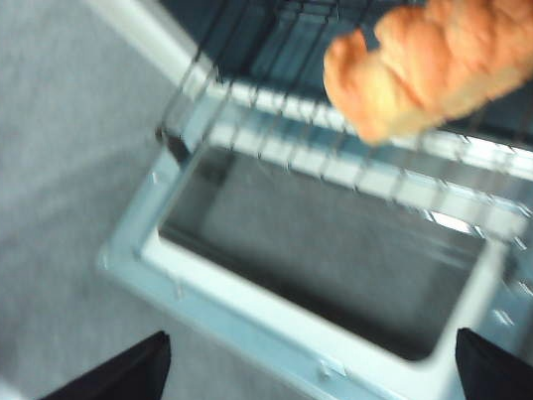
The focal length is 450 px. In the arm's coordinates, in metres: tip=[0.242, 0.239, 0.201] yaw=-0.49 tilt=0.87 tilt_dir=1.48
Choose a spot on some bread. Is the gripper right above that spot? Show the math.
Bread: pixel (439, 60)
Going straight down, the gripper lands at: (418, 387)
Offset right in the image: about 0.039 m
Offset up in the image: about 0.129 m
Image right, in the arm's axes = (cos(yaw), sin(yaw)) = (cos(-0.49), sin(-0.49)) = (0.882, -0.471)
Image up, in the arm's axes = (-sin(yaw), cos(yaw)) = (0.471, 0.882)
Move = offset right * image right + offset up * image up = 0.039 * (0.882, -0.471) + 0.129 * (0.471, 0.882) = (0.095, 0.095) m
Target = tip + move = (0.242, 0.239) + (0.095, 0.095) = (0.337, 0.334) m
Distance to move = sqrt(0.095^2 + 0.095^2) = 0.134 m
Lined up (within 0.02 m)? 0.134 >= 0.02, so no
